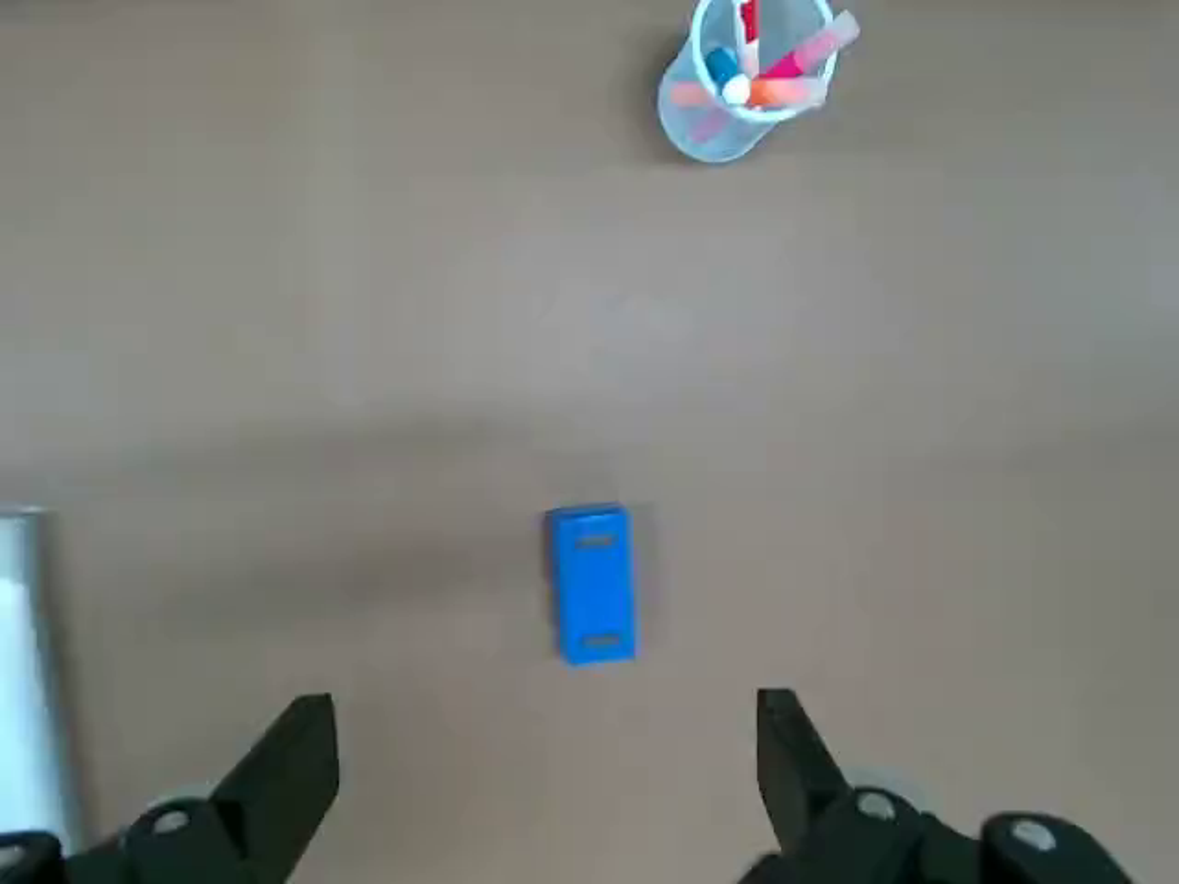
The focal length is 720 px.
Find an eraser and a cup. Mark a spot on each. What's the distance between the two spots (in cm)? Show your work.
Eraser: at (597, 584), depth ≈ 50.1 cm
Cup: at (734, 113), depth ≈ 42.7 cm
Gap across the image ≈ 30.9 cm
Depth gap = 50.1 - 42.7 = 7.4 cm
Total distance = sqrt(gap across the image^2 + depth gap^2) = sqrt(30.9^2 + 7.4^2) = 31.8 cm
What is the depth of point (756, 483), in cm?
54.4
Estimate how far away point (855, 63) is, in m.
0.52
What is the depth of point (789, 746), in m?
0.11
